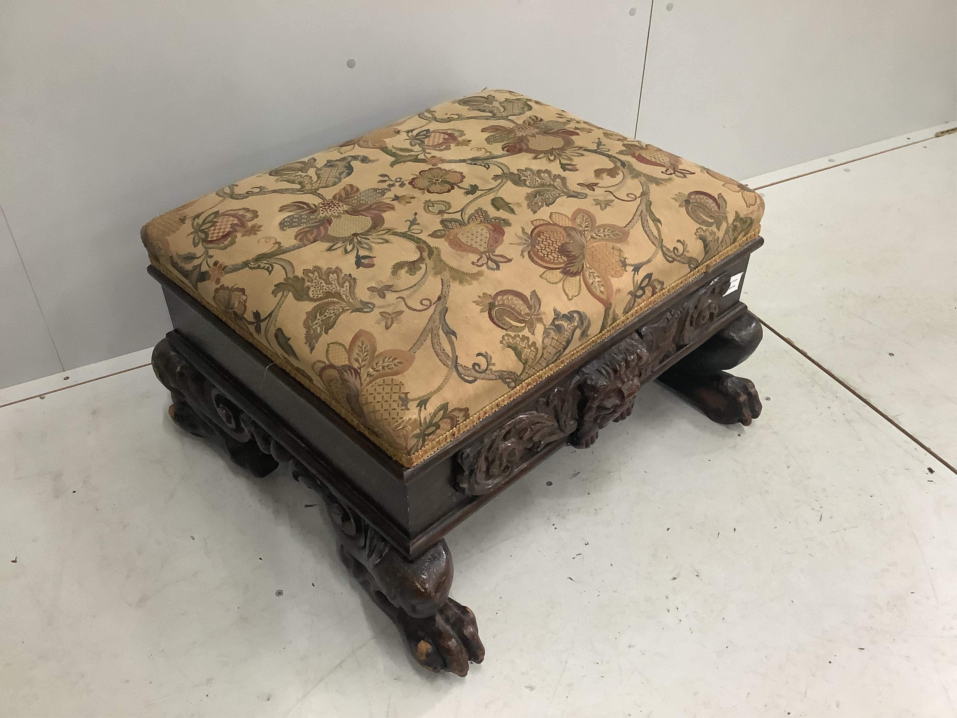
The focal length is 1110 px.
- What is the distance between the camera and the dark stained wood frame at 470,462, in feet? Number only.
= 4.7
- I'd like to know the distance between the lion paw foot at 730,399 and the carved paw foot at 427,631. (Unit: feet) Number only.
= 2.3
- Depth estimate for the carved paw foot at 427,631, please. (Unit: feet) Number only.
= 5.0
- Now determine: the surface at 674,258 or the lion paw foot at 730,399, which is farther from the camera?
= lion paw foot at 730,399
